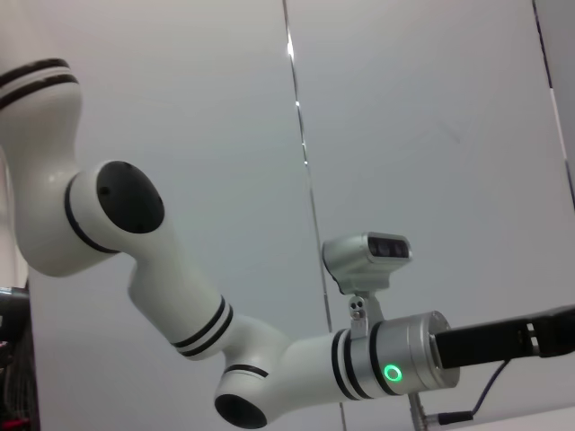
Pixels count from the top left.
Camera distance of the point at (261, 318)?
about 808 mm

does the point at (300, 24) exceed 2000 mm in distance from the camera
no

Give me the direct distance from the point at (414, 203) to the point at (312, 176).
about 165 mm

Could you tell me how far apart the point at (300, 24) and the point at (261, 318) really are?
about 469 mm

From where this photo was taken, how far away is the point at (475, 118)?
about 874 mm

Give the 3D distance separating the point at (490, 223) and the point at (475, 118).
about 168 mm

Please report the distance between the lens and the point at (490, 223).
about 854 mm

